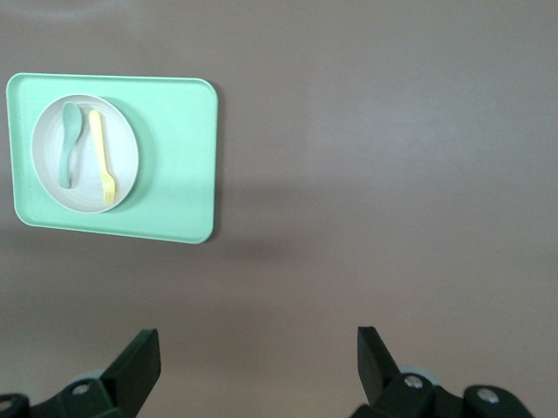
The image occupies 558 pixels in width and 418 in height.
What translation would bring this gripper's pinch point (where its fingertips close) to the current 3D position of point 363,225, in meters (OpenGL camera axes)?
(0.138, 0.036, -0.359)

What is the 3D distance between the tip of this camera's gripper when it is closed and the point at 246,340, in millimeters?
455

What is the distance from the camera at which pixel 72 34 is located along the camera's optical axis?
1.811ft

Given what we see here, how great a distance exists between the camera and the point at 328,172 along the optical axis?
520 millimetres

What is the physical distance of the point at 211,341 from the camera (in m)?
0.60

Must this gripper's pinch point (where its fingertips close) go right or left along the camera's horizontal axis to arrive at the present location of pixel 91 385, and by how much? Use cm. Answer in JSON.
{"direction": "left", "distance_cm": 5.0}

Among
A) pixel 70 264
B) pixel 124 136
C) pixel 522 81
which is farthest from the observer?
pixel 70 264

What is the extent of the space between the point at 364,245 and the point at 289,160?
0.17 metres

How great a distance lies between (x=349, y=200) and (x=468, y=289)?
0.744ft

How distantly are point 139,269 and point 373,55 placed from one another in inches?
20.47

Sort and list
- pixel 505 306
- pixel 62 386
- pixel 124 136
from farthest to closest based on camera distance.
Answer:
pixel 62 386 > pixel 124 136 > pixel 505 306

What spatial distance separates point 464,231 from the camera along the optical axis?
500 millimetres

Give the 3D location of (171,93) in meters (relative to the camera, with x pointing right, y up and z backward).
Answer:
(-0.176, 0.187, -0.538)

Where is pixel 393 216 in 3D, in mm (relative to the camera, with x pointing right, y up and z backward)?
(171, -9, -513)

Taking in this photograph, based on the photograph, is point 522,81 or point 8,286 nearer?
point 522,81

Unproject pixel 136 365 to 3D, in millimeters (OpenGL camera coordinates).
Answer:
(-54, -58, -125)

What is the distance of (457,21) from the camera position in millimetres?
460

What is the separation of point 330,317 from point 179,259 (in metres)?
0.28

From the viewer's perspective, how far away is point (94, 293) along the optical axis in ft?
2.03

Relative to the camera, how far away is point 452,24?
461 mm

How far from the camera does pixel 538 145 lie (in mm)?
466

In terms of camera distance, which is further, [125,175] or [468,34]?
[125,175]

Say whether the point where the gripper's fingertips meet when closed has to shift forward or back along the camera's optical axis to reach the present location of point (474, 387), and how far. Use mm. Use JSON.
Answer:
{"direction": "back", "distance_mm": 65}

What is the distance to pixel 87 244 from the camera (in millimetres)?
607

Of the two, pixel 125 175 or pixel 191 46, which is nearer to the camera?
pixel 191 46

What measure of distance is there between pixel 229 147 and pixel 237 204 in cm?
9.2

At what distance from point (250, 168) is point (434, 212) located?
0.29 meters
